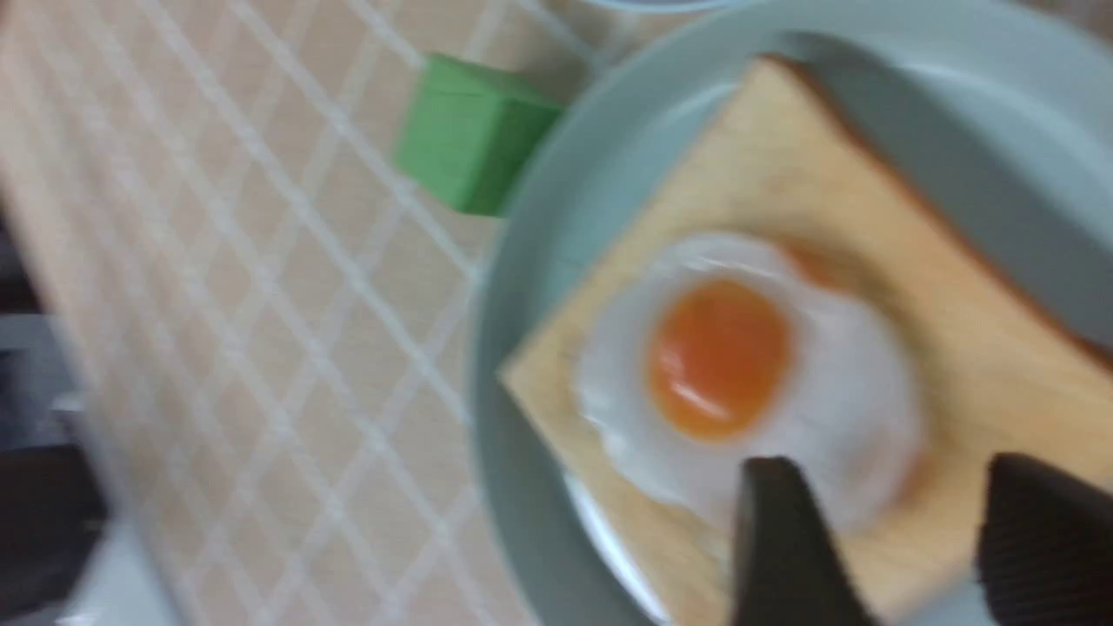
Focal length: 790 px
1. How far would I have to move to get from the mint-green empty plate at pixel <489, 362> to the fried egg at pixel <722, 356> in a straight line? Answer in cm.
approx 8.4 cm
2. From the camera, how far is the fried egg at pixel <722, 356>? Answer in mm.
181 mm.
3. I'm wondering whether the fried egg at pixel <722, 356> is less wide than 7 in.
yep
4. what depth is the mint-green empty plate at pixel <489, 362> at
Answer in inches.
Somewhere near 9.5 in.
